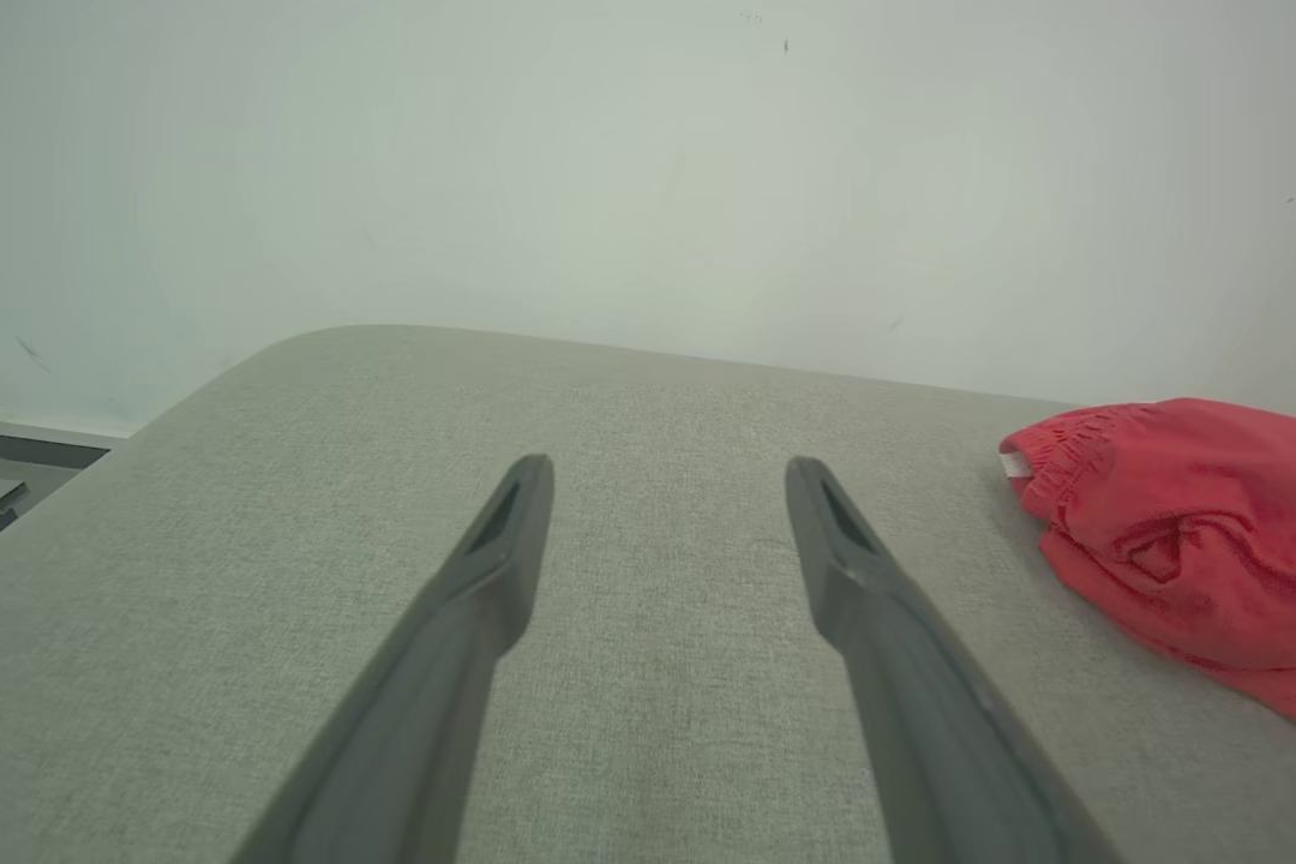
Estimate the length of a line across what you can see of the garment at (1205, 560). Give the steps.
True span ≈ 10.9 cm
Edge pixels: (1188, 662), (1232, 405)
Span in pixels = sqrt((1232 - 1188)^2 + (662 - 405)^2) = 261 px
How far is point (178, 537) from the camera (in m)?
0.260
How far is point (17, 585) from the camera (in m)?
0.233
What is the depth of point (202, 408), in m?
0.364
